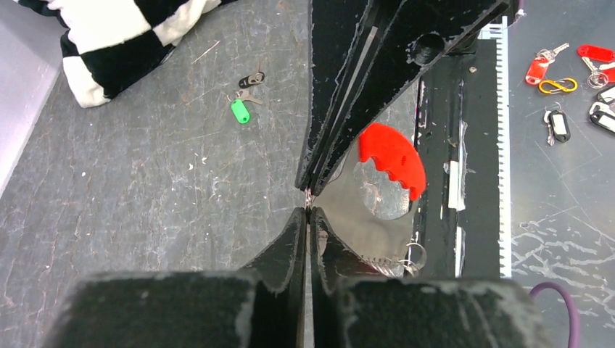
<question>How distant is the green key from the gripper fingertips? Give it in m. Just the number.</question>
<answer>0.418</answer>
